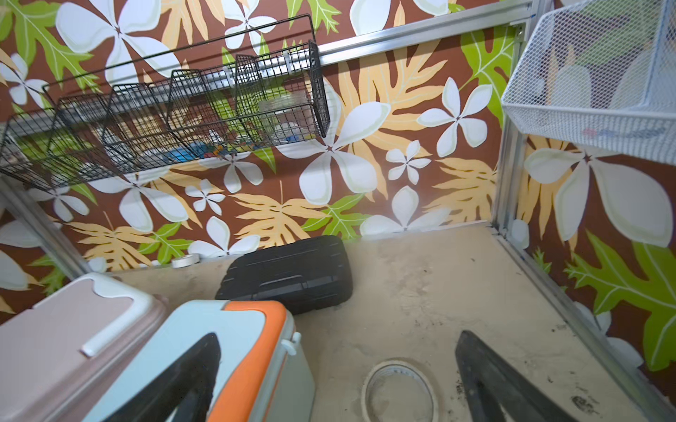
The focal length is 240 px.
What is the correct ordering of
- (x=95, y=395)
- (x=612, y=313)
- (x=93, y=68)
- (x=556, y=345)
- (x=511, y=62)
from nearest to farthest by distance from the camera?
(x=95, y=395), (x=556, y=345), (x=612, y=313), (x=511, y=62), (x=93, y=68)

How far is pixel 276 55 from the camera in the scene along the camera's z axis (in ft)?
1.48

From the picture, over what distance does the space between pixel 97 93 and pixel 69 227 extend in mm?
420

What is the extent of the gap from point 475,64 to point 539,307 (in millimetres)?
412

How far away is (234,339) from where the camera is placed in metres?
0.24

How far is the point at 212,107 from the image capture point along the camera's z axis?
1.655 feet

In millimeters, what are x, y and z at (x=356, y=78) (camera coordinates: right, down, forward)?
(41, -245, 472)

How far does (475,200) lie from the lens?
0.58 meters

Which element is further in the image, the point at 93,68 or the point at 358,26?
the point at 93,68

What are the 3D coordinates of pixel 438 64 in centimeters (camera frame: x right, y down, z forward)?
(19.7, -26.0, 45.4)

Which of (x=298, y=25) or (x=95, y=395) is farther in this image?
(x=298, y=25)

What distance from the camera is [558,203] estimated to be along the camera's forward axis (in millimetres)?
417

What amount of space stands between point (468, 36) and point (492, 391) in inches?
21.09

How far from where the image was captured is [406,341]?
0.36 meters

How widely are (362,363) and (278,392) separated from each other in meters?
0.16

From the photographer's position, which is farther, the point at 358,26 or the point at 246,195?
the point at 246,195

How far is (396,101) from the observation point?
487 millimetres

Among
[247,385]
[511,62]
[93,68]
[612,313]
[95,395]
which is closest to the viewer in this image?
[247,385]

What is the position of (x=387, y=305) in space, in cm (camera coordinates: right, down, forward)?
(9.2, 15.9, 42.4)

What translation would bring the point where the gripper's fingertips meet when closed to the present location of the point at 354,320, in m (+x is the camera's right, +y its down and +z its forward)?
(0.032, 0.128, 0.315)

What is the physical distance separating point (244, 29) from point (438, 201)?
1.753 ft

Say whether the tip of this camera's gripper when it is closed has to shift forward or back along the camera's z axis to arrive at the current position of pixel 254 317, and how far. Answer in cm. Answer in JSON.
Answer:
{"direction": "forward", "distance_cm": 15.8}

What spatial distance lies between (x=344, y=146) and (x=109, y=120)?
52.7 centimetres

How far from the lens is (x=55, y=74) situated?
0.49 m

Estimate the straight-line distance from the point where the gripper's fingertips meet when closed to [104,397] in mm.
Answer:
263

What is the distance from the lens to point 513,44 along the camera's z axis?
0.43m

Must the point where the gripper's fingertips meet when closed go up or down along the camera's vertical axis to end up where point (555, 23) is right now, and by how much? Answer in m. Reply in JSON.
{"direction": "up", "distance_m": 0.238}
